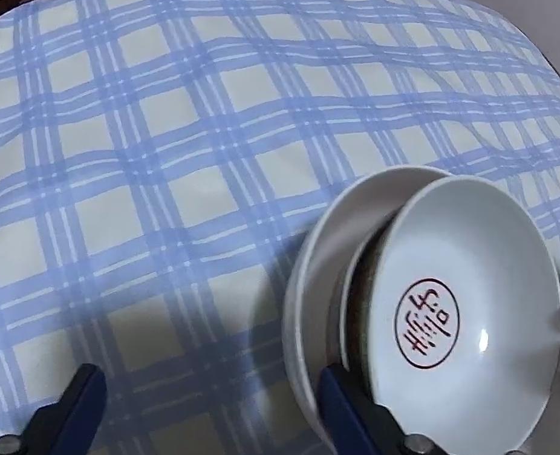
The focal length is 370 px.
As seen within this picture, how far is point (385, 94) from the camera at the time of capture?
9.83 inches

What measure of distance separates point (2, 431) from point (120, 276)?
0.097m

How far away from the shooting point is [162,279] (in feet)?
0.536

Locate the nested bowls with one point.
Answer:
(459, 314)

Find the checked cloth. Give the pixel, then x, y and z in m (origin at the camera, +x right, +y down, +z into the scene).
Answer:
(97,181), at (-0.092, -0.025, 0.174)

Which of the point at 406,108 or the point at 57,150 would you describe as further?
the point at 406,108

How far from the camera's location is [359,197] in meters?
0.146

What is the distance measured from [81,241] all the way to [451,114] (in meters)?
0.275

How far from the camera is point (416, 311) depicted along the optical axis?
0.160 metres

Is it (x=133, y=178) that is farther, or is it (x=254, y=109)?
(x=254, y=109)

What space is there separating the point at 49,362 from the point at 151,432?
56mm

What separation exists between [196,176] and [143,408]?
0.116 m

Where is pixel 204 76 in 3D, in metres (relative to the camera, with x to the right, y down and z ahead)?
(-0.042, -0.092, 0.210)

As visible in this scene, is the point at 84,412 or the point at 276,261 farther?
the point at 276,261

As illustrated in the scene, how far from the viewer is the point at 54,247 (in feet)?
0.508

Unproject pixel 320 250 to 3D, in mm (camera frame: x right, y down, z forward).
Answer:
(16, 9, 147)

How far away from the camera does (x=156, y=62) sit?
0.683ft

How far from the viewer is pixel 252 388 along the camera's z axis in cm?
15.5

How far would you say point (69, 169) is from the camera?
0.172 m
